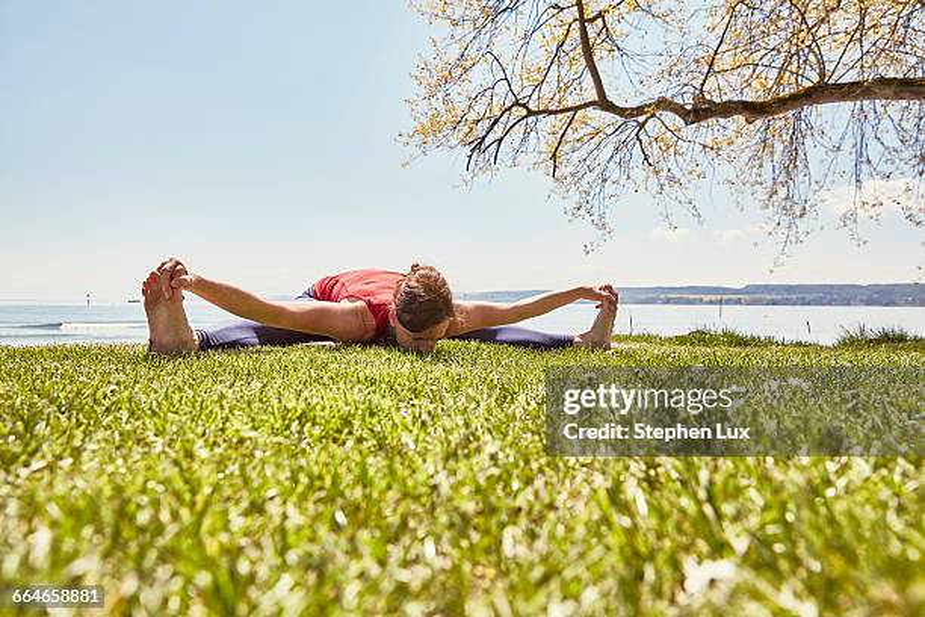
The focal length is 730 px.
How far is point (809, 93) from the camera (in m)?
3.323
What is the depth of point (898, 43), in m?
2.964
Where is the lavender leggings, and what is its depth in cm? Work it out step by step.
Pixel: (290, 336)
Edges: (197, 333), (572, 339)
Size in the image = √((572 − 197)² + (339 − 333)²) = 375 px
True size ≈ 113.7 cm
Depth = focal length × true size / size in the image = 730 × 113.7 / 375 = 221.3 cm
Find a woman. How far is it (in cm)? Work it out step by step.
Pixel: (360, 313)
Edges: (147, 309), (614, 313)
Size in the image = √((614 − 147)² + (313 − 309)²) = 467 px
True size ≈ 133.5 cm
Depth = focal length × true size / size in the image = 730 × 133.5 / 467 = 208.7 cm
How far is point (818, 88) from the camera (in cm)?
329.2
